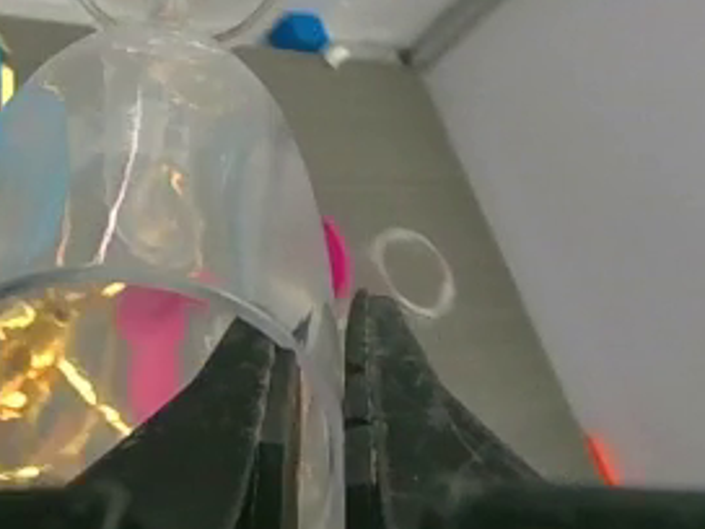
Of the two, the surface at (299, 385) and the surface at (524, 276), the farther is the surface at (524, 276).
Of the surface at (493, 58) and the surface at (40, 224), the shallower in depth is the surface at (40, 224).
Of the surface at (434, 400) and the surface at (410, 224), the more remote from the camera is the surface at (410, 224).
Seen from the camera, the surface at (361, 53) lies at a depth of 111 centimeters.
